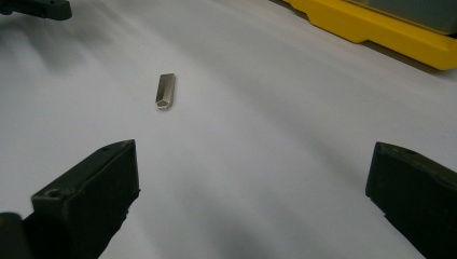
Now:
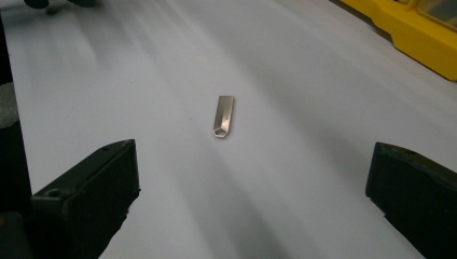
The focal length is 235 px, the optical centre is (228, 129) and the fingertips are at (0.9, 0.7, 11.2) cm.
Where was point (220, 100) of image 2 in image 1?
[162, 78]
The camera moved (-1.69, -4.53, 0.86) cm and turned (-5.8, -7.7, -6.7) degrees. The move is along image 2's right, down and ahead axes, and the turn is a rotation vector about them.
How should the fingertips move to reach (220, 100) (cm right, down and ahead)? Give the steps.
Match in image 1: (162, 78)
Lens distortion: small
With the camera's turn undone = (162, 78) rotated by (5.8, 7.7, 6.7) degrees = (201, 49)
Parallax in y = 49 - 100 = -51 px
Pixels from centre = 49 - 129 = -80 px
Depth = (focal length * move down - pixels from centre * move ahead) / parallax = (235 * (-4.53) - (-80) * 0.86) / (-51) = (-1064.55 - (-68.8)) / (-51) = -995.75 / (-51) = 19.5 cm
Right of the camera = (x - centre x) * depth / focal length = (220 - 228) * 19.5 / 235 = -0.7 cm
Down from the camera = (y - centre y) * depth / focal length = (100 - 129) * 19.5 / 235 = -2.4 cm
Offset = (right, down, depth) - fingertips = (-0.7, -2.4, 19.5) - (0.9, 0.7, 11.2) = (-1.6, -3.1, 8.3) cm
If I closed now, would that point be between the fingertips? no
